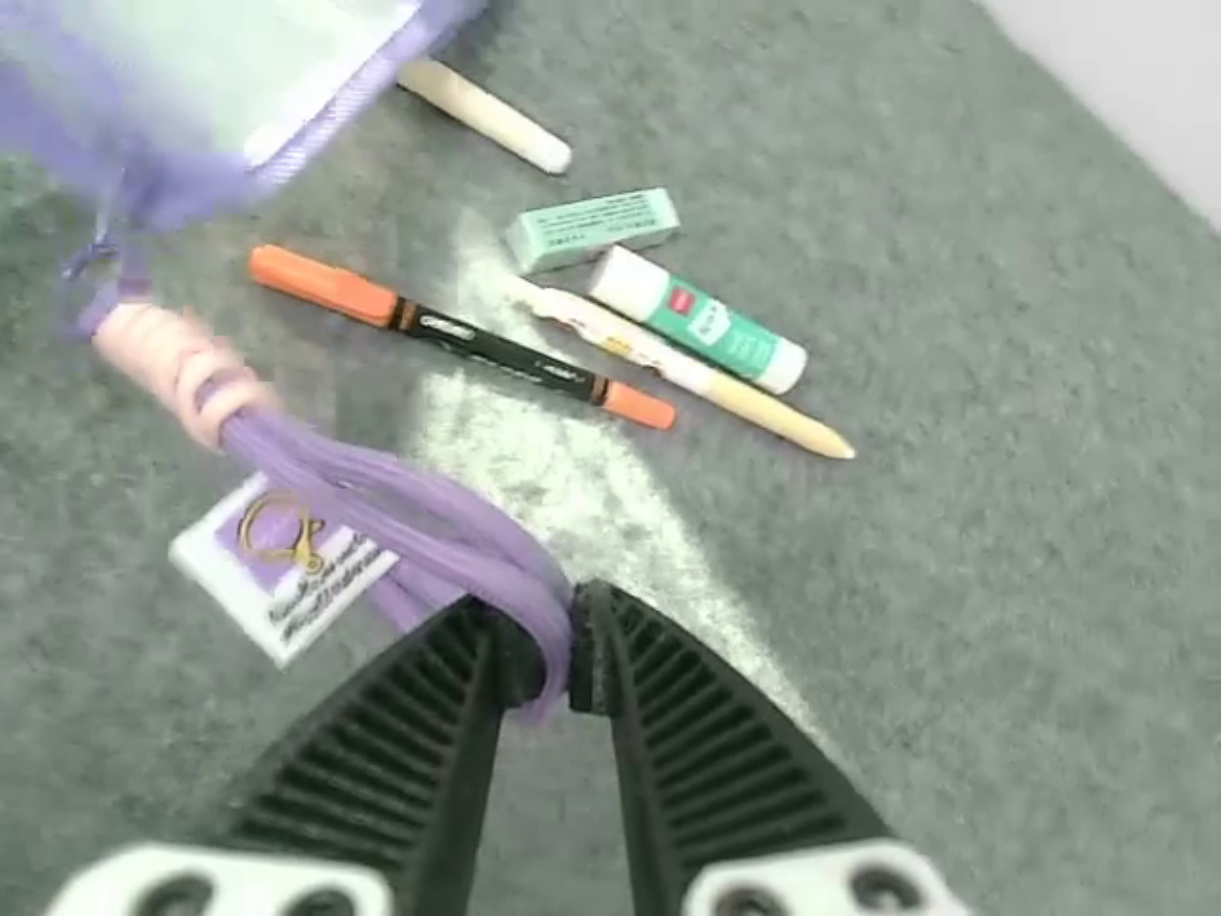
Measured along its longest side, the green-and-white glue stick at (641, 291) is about 8 cm.
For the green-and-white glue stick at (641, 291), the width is 2 cm.
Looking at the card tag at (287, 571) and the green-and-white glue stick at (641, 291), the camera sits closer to the card tag.
